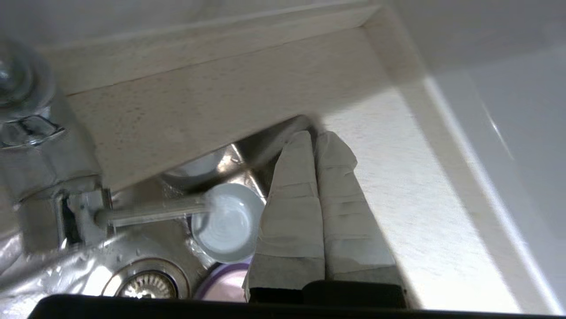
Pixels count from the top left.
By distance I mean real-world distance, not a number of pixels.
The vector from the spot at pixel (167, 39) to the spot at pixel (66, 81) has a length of 3.4 in.
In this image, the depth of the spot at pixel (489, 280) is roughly 15.5 in.
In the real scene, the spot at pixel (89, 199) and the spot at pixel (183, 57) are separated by 6.6 in, point to point.
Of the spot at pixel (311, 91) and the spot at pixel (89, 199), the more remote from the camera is the spot at pixel (311, 91).
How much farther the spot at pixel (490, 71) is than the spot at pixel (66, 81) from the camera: 6.2 in.
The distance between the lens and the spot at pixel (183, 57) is 10.9 in.
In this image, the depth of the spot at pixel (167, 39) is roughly 9.8 in.
